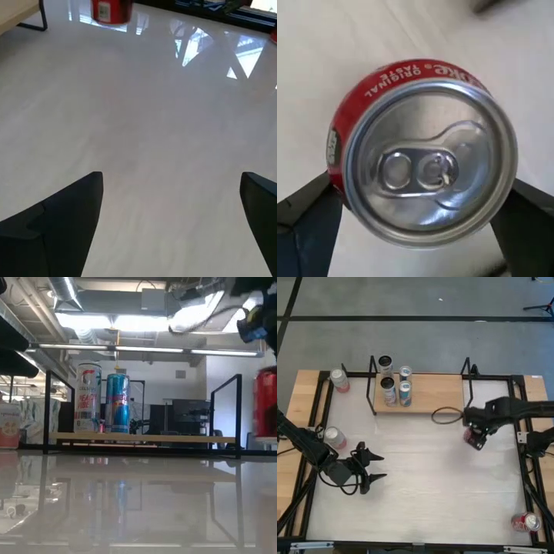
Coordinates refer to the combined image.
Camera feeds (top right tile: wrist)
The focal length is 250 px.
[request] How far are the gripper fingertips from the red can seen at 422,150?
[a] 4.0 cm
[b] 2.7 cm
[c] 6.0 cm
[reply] a
